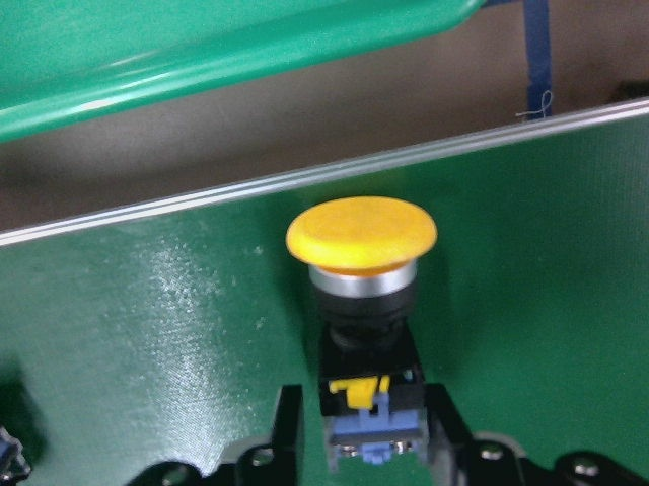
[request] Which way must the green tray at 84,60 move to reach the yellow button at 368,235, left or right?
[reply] Right.
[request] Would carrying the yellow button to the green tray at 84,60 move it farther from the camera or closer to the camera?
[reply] Farther.
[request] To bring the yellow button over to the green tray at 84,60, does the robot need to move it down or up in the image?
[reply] Up.
